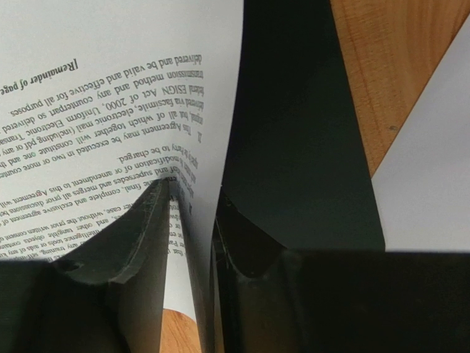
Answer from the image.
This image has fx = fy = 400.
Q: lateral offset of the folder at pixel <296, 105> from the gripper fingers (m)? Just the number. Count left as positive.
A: -0.037
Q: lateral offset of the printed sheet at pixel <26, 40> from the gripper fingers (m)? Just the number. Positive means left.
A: +0.048
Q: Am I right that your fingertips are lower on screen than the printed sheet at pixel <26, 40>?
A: yes
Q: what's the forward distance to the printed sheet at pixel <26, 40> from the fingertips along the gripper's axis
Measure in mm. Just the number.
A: 21
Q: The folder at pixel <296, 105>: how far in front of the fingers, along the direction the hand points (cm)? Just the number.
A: 0.9
